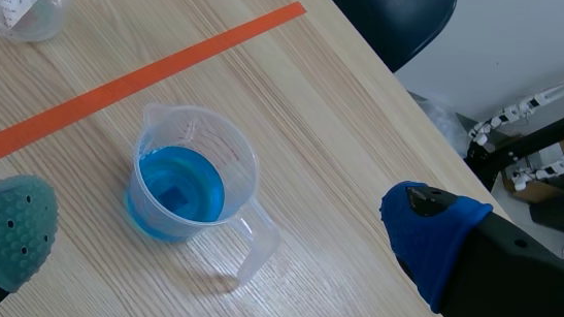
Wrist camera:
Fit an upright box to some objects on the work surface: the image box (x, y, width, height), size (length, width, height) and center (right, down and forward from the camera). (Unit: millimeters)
1. clear plastic measuring cup: [126, 104, 153, 180]; [178, 102, 85]; [-69, 26, 325] mm

